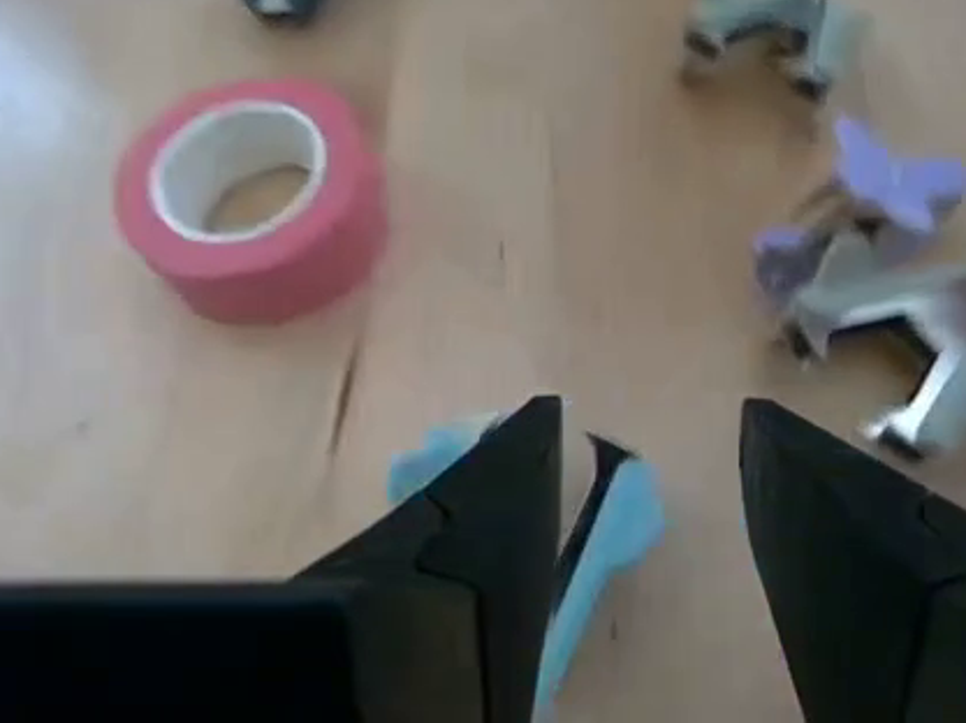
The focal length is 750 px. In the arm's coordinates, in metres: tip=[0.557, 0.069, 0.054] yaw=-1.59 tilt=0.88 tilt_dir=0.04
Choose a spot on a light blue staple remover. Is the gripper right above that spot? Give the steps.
Light blue staple remover: pixel (612, 520)
Going straight down, the gripper lands at: (655, 516)
Error right in the picture ≈ -0.009 m
Error up in the picture ≈ -0.002 m
Picture right, in the arm's axes = (cos(yaw), sin(yaw)) = (cos(-1.59), sin(-1.59)) = (-0.019, -1.000)
Picture up, in the arm's axes = (-sin(yaw), cos(yaw)) = (1.000, -0.019)
Move = error right × picture right + error up × picture up = -0.009 × (-0.019, -1.000) + (-0.002) × (1.000, -0.019) = (-0.002, 0.009) m
New position = tip + move = (0.557, 0.069) + (-0.002, 0.009) = (0.555, 0.078) m
Length of the move = √((-0.002)² + 0.009²) = 0.009 m
Lined up (within 0.02 m)? 0.009 < 0.02, so yes
